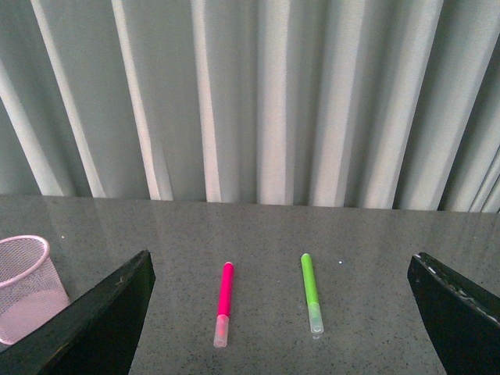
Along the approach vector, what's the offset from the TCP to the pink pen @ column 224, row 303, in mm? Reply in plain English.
Ignoring sideways offset, the pink pen @ column 224, row 303 is ahead of the fingertips along the tool axis by 201 millimetres.

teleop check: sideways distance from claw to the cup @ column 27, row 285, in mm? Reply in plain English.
Taken left-right from the claw, the cup @ column 27, row 285 is located 240 millimetres left.

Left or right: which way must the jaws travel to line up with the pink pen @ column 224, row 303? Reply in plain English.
For alignment with the pink pen @ column 224, row 303, the direction of travel is left.

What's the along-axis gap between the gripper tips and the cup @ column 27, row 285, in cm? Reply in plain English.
Ignoring sideways offset, the cup @ column 27, row 285 is ahead of the fingertips along the tool axis by 15.2 centimetres.

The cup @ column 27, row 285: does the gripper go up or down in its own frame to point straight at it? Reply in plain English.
In the gripper's own frame, the vertical direction toward the cup @ column 27, row 285 is down.

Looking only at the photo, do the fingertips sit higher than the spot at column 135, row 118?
No.

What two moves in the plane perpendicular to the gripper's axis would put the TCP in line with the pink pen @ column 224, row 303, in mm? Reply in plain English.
In the gripper's own frame, pointing the fingers straight at the pink pen @ column 224, row 303 calls for a shift of 42 millimetres left and 259 millimetres down.

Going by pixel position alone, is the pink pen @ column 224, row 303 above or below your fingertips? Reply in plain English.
In the 2D image, the pink pen @ column 224, row 303 is below the fingertips.

